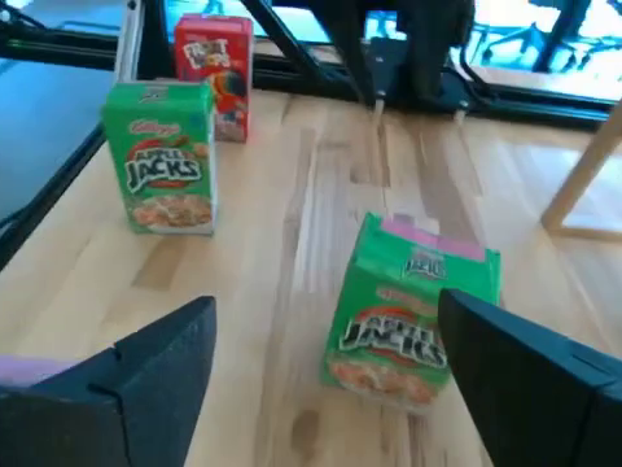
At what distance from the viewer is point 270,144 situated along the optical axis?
0.483 metres

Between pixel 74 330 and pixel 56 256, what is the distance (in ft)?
0.255

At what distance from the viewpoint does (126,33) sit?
495 millimetres

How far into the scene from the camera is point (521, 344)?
7.5cm

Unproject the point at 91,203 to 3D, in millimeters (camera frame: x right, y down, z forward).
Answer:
(-206, -28, 382)

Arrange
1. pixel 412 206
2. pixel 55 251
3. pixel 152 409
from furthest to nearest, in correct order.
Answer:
pixel 412 206 → pixel 55 251 → pixel 152 409

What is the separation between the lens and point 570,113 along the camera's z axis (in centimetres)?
58.2

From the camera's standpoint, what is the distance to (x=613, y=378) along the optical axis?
6.4 centimetres

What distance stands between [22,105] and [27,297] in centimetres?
211.7

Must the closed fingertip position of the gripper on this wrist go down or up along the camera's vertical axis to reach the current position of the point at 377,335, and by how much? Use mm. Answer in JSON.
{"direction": "down", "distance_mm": 35}

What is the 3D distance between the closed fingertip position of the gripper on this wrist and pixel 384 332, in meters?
0.122

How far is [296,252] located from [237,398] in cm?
13.8

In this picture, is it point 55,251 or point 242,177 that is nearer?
point 55,251

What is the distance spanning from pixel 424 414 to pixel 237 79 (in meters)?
0.347

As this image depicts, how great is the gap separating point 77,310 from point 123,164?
114mm

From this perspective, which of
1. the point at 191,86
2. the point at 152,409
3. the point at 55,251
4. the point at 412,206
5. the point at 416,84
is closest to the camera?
the point at 152,409

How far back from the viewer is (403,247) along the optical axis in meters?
0.212

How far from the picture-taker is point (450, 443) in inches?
10.49

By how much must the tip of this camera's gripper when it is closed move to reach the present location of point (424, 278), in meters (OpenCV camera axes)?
(0.048, 0.002, 0.090)

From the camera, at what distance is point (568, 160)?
52.6cm

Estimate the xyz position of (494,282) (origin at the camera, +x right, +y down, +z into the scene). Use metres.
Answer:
(0.087, 0.023, 0.203)

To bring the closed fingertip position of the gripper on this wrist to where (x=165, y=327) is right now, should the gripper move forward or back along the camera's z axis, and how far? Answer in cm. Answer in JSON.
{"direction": "back", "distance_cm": 3.0}

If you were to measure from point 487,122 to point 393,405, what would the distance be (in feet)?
1.441

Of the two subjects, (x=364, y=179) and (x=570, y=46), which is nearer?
(x=364, y=179)

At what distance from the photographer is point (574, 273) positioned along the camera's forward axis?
15.28 inches

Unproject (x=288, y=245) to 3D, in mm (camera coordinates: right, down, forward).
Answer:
(-20, 11, 372)
